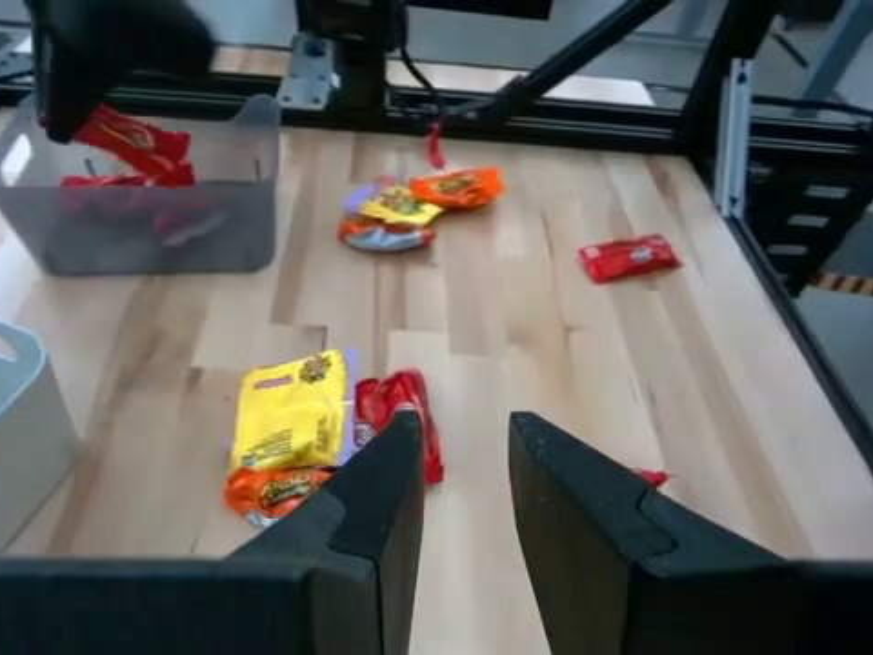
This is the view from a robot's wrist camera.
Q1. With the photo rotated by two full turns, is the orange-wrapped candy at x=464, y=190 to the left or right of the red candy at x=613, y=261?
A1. left

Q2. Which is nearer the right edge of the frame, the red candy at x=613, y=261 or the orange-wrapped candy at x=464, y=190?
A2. the red candy

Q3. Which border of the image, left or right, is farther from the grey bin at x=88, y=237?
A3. right

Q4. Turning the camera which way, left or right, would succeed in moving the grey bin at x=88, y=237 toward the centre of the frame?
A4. left

